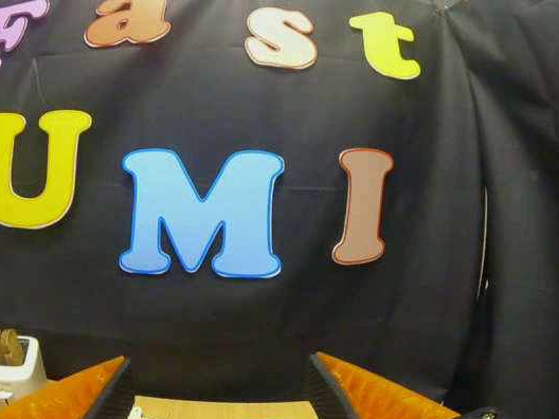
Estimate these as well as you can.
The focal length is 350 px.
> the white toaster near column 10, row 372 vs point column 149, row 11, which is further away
Point column 149, row 11
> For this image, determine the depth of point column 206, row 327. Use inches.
About 28 in
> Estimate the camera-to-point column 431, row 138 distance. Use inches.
About 34 in
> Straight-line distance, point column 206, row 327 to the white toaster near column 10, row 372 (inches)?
About 18 in
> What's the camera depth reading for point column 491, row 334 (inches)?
About 27 in
